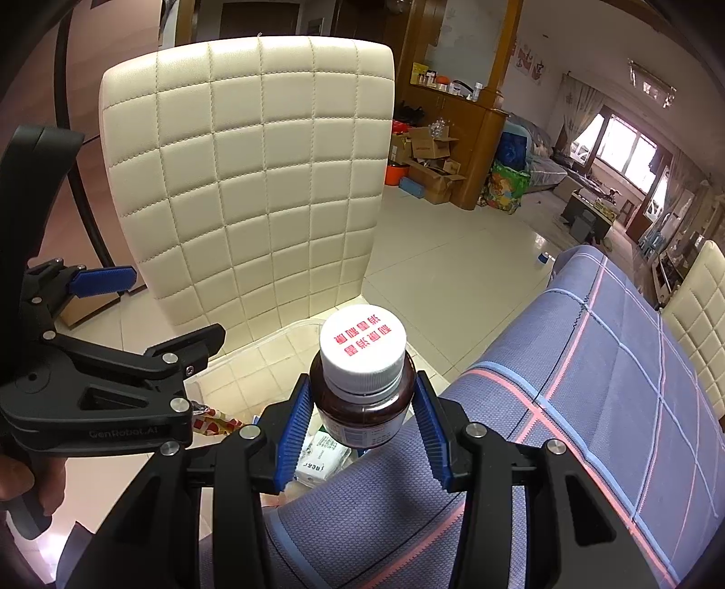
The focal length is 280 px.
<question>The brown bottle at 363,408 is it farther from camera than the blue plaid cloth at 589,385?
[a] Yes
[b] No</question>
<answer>b</answer>
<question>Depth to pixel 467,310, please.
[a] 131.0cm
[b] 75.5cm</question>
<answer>a</answer>
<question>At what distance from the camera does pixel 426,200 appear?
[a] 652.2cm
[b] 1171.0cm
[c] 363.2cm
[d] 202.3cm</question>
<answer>d</answer>
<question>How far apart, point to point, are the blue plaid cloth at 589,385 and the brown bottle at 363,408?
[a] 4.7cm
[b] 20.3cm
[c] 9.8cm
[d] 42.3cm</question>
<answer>b</answer>
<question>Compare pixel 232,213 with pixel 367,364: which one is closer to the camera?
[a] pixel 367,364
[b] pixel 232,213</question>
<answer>a</answer>
